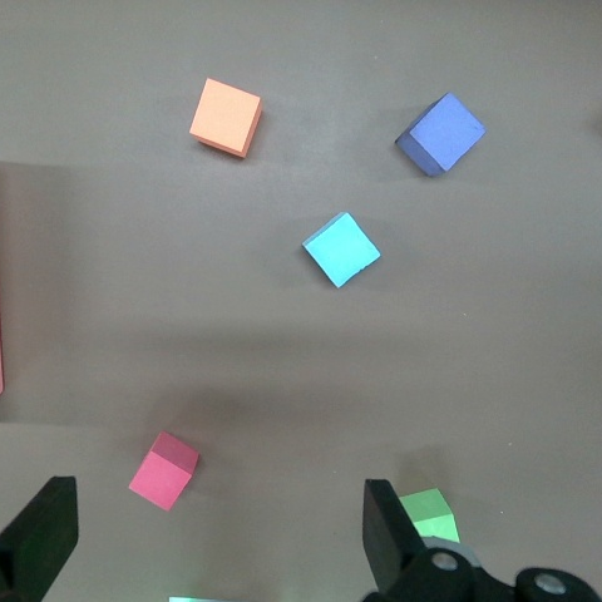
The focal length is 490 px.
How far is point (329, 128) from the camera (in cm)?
56.9
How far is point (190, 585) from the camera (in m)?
0.684
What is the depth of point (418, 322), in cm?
60.7
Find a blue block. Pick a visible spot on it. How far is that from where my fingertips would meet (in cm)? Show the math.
Where the fingertips would meet: at (223, 490), depth ≈ 16.4 cm
Blue block: at (445, 131), depth ≈ 50.7 cm
Ahead = object depth - fingertip depth = 50.7 - 16.4 = 34.3 cm
Right of the fingertips ≈ 21.2 cm
Down from the fingertips ≈ -24.6 cm
Straight-line distance = √(ahead² + right² + down²) = √(34.3² + 21.2² + (-24.6)²) = 47.2 cm
